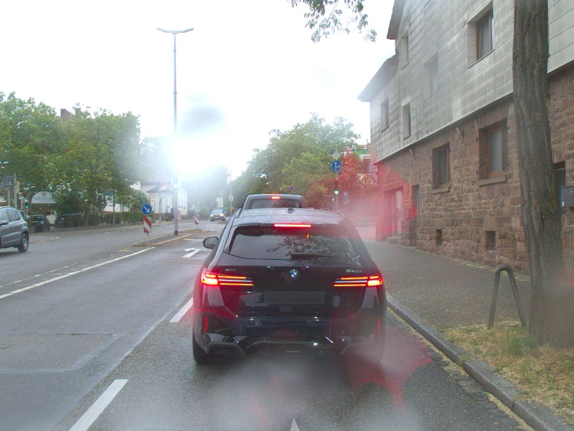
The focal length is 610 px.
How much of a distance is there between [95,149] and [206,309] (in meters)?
52.4

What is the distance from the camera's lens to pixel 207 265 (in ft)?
17.5

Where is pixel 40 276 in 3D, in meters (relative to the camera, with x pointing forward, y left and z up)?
(13.51, 5.39, -1.28)

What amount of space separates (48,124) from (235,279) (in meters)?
56.0

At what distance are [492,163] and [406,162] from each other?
729cm

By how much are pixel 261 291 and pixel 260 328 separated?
30 cm

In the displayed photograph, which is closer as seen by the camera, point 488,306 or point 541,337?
point 541,337

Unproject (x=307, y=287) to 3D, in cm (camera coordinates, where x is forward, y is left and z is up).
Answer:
(529, -18, -59)

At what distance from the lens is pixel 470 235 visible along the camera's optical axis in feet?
51.2

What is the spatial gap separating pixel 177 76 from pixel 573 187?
985 inches

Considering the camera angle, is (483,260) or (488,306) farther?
(483,260)

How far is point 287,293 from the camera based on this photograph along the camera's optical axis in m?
5.24

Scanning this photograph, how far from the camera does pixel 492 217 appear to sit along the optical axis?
46.6ft

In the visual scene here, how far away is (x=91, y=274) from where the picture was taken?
14.1m

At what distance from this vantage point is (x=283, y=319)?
207 inches

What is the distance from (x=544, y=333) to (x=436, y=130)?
1278cm

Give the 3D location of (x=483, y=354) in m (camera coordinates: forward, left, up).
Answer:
(6.07, -1.95, -1.31)

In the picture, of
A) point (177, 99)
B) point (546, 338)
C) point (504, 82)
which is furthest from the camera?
point (177, 99)

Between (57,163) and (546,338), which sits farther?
(57,163)

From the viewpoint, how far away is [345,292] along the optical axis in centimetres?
532

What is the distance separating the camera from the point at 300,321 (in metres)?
5.23

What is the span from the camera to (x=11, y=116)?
2216 inches

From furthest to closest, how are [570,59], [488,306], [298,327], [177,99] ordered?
[177,99] → [570,59] → [488,306] → [298,327]
